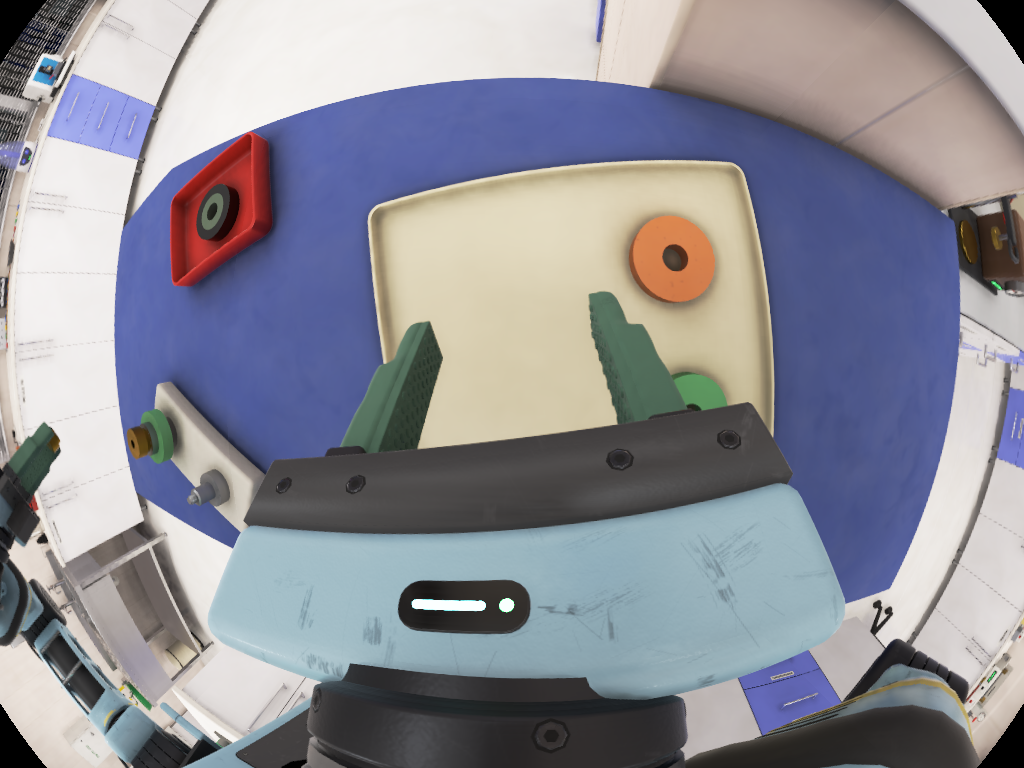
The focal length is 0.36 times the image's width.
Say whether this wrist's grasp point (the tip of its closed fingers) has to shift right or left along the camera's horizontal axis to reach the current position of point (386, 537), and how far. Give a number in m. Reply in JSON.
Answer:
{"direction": "left", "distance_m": 0.021}

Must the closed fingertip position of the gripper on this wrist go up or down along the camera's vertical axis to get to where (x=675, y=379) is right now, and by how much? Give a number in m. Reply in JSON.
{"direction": "down", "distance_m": 0.021}

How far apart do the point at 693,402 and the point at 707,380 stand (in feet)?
0.052

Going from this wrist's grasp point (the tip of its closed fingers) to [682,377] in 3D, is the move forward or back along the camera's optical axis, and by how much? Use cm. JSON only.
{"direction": "forward", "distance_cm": 4.7}

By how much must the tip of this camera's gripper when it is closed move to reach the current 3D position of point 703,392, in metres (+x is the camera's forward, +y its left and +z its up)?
(0.047, -0.115, -0.029)

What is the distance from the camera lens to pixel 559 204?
20.3 cm

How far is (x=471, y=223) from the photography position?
0.211 m

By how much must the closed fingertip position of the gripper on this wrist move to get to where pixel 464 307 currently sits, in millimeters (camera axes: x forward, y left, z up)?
(68, 29, 23)

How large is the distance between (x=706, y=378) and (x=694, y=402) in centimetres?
1.6

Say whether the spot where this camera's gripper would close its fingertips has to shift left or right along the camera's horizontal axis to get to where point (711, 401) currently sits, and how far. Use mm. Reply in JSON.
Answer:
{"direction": "right", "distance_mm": 121}

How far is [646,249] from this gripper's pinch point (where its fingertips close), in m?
0.102

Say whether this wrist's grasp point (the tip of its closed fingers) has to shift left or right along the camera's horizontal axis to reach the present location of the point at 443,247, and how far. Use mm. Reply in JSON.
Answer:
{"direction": "left", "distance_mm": 43}

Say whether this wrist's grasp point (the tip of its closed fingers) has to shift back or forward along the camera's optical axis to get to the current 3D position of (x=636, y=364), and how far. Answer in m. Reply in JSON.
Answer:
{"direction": "back", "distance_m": 0.053}

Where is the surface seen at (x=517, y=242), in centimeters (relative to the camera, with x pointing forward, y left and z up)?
(21.0, -0.3, 8.6)

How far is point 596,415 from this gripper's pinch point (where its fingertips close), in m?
0.097

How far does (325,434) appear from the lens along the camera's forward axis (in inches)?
9.80

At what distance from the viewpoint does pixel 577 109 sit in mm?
194

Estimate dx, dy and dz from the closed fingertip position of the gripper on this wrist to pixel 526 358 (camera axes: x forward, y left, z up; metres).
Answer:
(0.069, -0.009, -0.009)

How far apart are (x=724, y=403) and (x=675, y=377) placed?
0.037 metres

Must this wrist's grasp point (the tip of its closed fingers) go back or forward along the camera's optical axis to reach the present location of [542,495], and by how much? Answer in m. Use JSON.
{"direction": "back", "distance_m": 0.094}
